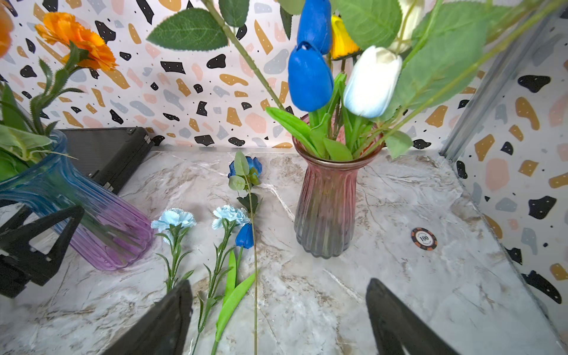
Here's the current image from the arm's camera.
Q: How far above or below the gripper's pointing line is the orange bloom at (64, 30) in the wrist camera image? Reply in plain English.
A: The up/down offset of the orange bloom at (64, 30) from the tool axis, in the gripper's frame, is 12.5 centimetres up.
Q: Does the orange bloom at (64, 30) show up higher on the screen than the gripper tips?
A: Yes.
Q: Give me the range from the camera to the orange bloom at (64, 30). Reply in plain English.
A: The distance between the lens and the orange bloom at (64, 30) is 21.9 centimetres.
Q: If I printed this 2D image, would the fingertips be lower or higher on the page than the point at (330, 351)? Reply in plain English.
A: In the 2D image, the fingertips appear higher than the point at (330, 351).
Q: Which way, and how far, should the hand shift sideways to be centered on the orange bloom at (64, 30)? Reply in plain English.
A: Taken left-right from the claw, the orange bloom at (64, 30) is located 24.1 centimetres to the left.
